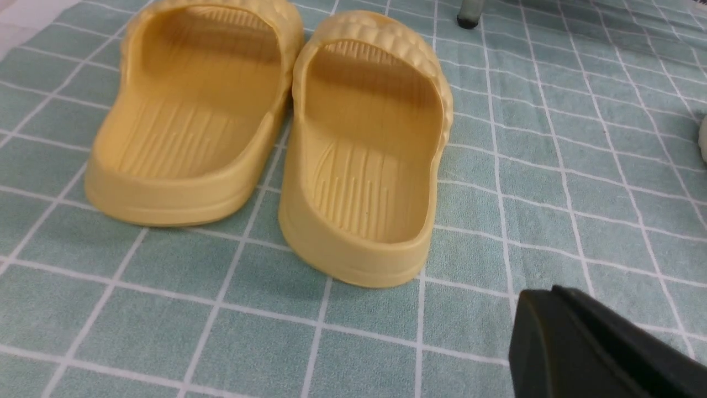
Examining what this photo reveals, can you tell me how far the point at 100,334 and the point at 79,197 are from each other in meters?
0.084

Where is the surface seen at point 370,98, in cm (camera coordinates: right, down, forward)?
(1.0, -7.3, 34.2)

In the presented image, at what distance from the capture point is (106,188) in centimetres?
23.4

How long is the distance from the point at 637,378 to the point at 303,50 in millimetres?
254

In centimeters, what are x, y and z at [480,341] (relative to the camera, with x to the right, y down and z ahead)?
(6.0, 6.6, 24.1)

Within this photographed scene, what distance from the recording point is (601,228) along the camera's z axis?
315mm

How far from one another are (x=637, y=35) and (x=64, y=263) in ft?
1.940

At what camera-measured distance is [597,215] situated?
0.324 meters

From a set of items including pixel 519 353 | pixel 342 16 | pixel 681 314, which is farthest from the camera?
pixel 342 16

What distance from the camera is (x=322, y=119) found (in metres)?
0.316

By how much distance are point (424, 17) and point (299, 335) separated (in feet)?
1.207

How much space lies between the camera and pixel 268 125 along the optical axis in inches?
11.38

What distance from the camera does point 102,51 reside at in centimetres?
35.2

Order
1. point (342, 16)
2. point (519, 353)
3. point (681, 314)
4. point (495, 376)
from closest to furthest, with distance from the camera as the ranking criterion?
point (519, 353), point (495, 376), point (681, 314), point (342, 16)

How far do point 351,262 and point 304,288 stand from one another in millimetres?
31

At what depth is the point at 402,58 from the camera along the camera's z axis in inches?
11.42

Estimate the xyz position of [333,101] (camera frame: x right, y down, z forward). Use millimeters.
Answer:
(-15, -69, 333)

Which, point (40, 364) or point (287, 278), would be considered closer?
point (40, 364)

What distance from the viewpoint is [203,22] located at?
0.338 m

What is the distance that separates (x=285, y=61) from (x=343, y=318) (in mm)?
160

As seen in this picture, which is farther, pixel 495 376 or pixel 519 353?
pixel 495 376

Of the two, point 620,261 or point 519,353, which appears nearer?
point 519,353

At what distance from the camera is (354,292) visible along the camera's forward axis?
24.8cm
